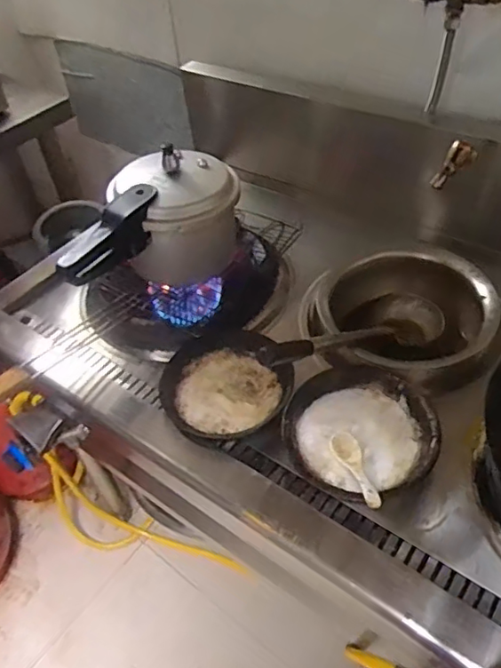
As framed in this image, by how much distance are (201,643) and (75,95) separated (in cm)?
142.4

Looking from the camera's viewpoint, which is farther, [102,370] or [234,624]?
[234,624]

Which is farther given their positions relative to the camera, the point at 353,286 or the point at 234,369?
the point at 353,286

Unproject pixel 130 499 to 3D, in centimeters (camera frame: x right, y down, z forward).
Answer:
(-31.8, 43.7, 154.9)

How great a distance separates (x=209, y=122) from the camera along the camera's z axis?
1.440 metres

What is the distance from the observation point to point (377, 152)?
1428mm

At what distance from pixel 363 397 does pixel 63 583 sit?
43.17 inches

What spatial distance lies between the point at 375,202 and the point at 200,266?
2.287ft

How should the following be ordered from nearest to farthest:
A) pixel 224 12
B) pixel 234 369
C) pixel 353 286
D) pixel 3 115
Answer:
pixel 234 369 < pixel 353 286 < pixel 224 12 < pixel 3 115

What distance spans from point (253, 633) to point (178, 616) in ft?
0.604

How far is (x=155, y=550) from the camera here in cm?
151.4

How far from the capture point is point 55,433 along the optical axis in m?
0.893

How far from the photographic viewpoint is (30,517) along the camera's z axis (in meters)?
1.687

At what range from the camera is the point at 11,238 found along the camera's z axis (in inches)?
79.53

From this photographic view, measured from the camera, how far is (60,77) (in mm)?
1556

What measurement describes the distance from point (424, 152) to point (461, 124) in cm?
53.2

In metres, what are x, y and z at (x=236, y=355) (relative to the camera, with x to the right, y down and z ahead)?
(-0.021, 0.032, 0.880)

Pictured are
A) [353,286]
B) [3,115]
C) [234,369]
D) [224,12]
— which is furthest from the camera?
[3,115]

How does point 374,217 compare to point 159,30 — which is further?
point 374,217

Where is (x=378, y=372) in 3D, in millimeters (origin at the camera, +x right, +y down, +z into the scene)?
(179, 53, 794)

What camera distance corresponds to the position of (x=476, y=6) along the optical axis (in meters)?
0.796

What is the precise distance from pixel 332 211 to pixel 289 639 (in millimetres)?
1029

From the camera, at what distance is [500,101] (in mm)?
856
